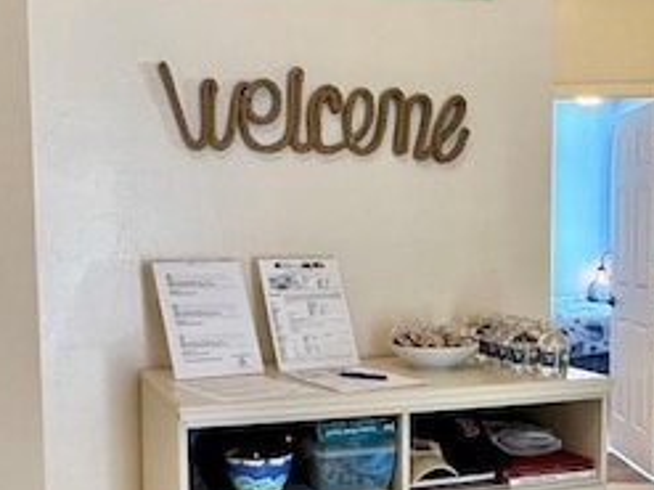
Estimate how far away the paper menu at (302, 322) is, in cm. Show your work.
Edges: (296, 257), (319, 371)
True size: about 26.6 cm
Size in the image = sqrt((319 - 296)^2 + (371 - 257)^2) = 116 px
Focal length: about 930 px
Distance from the camera = focal length * true size / size in the image = 930 * 26.6 / 116 = 213.3 cm
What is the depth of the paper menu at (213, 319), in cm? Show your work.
Edges: (195, 259), (219, 378)
True size: about 26.5 cm
Size in the image = sqrt((219 - 195)^2 + (378 - 259)^2) = 121 px
Distance from the camera = focal length * true size / size in the image = 930 * 26.5 / 121 = 203.7 cm
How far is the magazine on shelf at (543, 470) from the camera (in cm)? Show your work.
Edges: (502, 474), (593, 462)
True size: about 19.2 cm
Size in the image = sqrt((593 - 502)^2 + (474 - 462)^2) = 92 px
Distance from the camera = focal length * true size / size in the image = 930 * 19.2 / 92 = 194.1 cm
